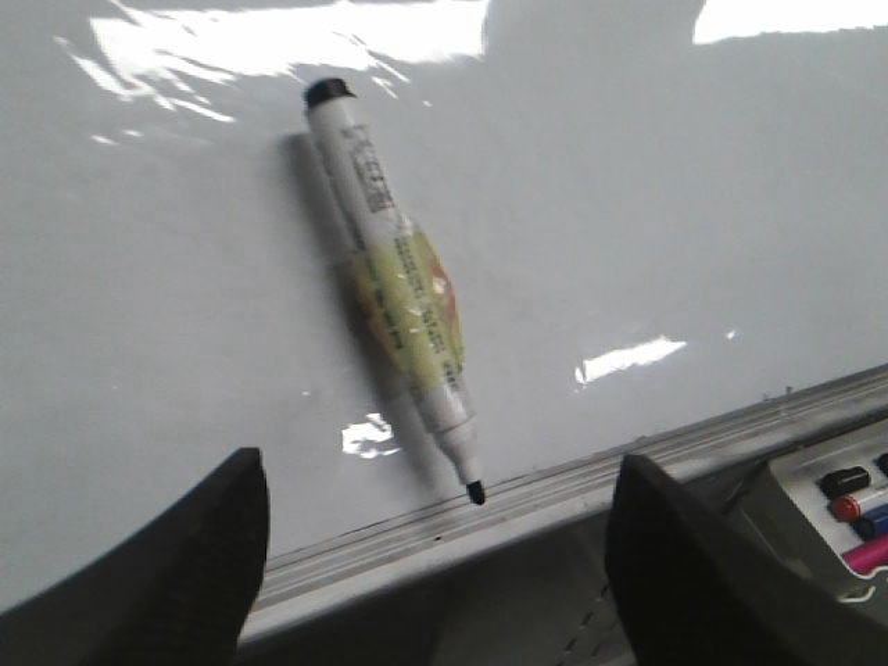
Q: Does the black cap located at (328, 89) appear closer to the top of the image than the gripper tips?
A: yes
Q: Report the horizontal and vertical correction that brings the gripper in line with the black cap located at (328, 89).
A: left by 31 mm, up by 61 mm
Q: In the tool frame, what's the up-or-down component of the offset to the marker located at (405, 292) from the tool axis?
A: up by 8 mm
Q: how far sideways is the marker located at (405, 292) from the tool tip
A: left by 9 mm
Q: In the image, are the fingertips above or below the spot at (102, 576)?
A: above
